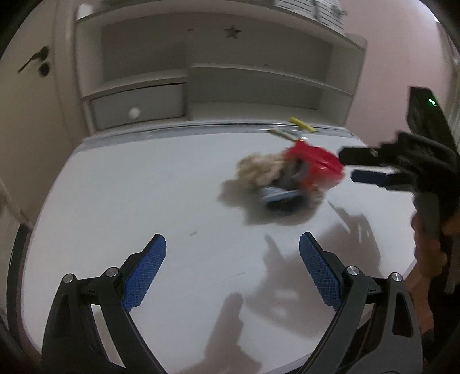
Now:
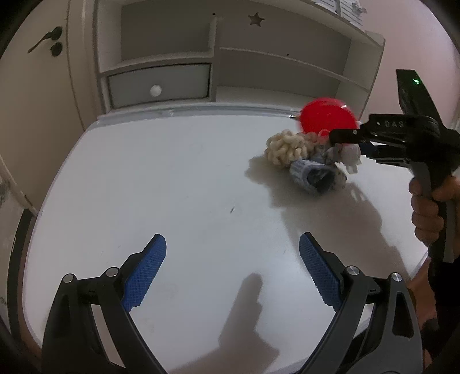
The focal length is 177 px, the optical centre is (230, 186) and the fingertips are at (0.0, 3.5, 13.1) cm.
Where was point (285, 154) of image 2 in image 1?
[254, 178]
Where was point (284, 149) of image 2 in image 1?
[253, 174]
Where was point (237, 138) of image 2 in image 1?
[209, 159]
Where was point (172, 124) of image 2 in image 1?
[150, 146]
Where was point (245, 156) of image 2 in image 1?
[218, 178]
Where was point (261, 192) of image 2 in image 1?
[232, 215]
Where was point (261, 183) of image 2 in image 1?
[232, 206]
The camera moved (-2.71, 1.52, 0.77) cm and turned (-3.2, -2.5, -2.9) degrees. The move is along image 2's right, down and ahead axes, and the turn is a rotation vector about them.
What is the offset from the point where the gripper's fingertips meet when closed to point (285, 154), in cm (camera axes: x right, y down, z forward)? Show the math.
In image 1: (254, 178)
Lens distortion: too large to triangulate
Depth by eye ≈ 19.9 cm
Right of the camera ≈ 6.4 cm
Down from the camera ≈ -3.8 cm
From the fingertips = (right, down, depth) − fingertips = (6.4, -3.8, 19.9) − (0.0, 3.5, 13.1) = (6.4, -7.3, 6.8) cm
If I closed now, would that point be between the fingertips? no
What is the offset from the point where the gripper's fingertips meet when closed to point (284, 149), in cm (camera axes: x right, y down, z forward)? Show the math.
In image 1: (253, 174)
Lens distortion: too large to triangulate
Depth by eye ≈ 19.7 cm
Right of the camera ≈ 6.3 cm
Down from the camera ≈ -4.3 cm
From the fingertips = (right, down, depth) − fingertips = (6.3, -4.3, 19.7) − (0.0, 3.5, 13.1) = (6.3, -7.8, 6.6) cm
If I closed now, would that point be between the fingertips? no
